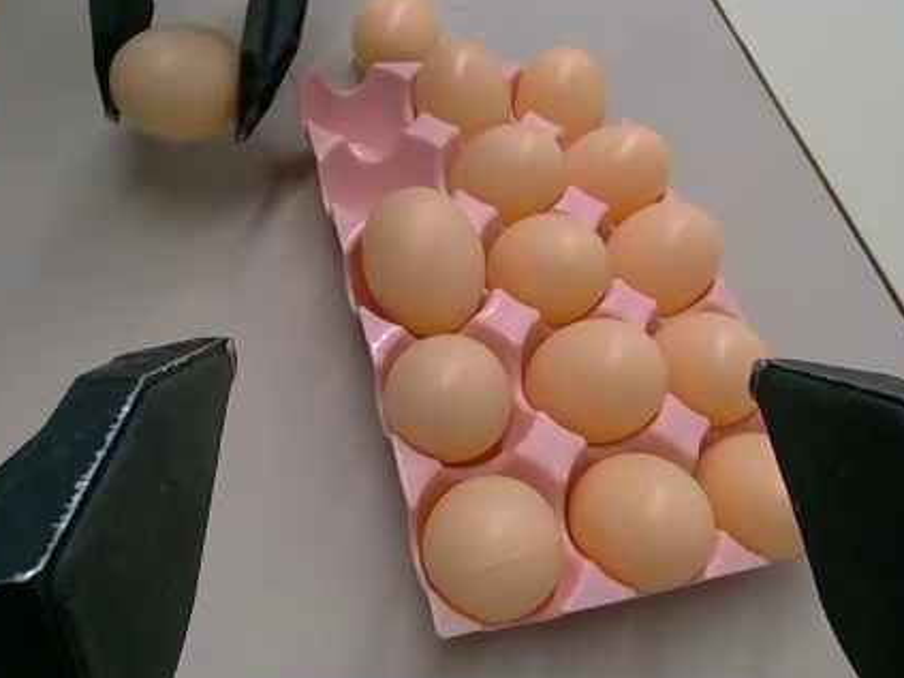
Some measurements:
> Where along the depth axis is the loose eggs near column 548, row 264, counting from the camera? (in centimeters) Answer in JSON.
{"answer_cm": 28.0}
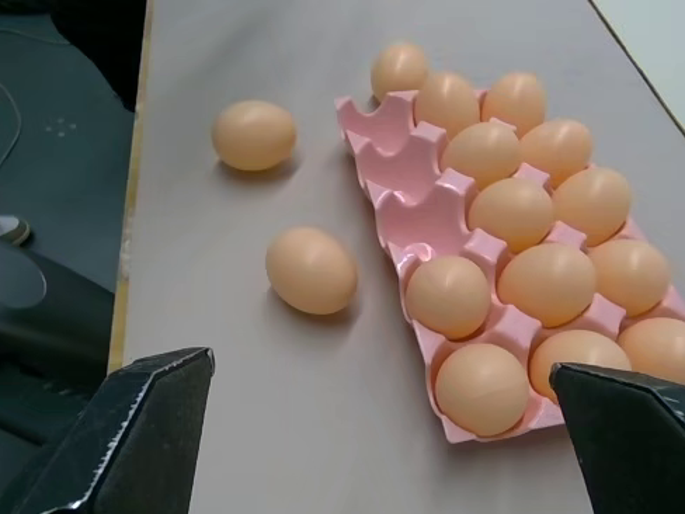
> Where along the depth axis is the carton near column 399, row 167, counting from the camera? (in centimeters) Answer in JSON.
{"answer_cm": 32.4}
